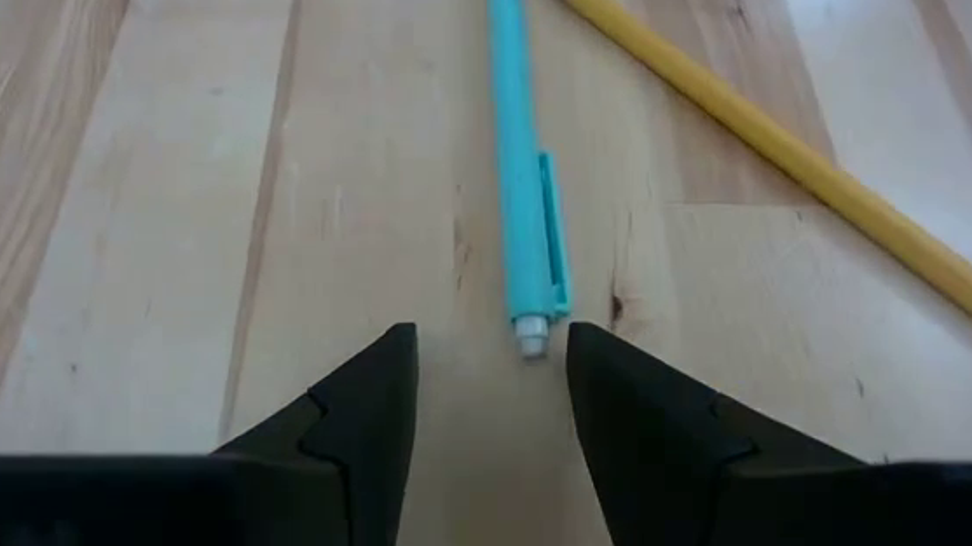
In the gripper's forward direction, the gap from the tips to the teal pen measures 10 mm.
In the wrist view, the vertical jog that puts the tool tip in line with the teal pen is 14 mm up.
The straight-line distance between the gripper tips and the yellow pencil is 86 mm.
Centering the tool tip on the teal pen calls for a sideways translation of 8 mm right.
